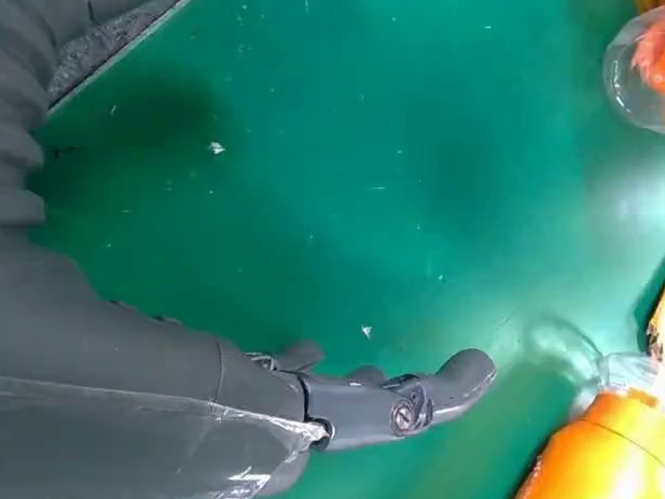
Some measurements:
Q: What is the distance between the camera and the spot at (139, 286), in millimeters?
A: 153 millimeters
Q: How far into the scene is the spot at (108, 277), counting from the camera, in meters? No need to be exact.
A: 0.15 meters
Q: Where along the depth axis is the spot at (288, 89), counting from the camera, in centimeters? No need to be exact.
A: 17 centimeters
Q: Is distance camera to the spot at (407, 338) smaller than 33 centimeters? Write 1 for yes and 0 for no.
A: 1
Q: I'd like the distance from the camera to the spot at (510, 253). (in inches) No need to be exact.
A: 10 inches
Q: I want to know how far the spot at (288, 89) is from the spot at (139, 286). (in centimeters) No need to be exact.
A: 8 centimeters
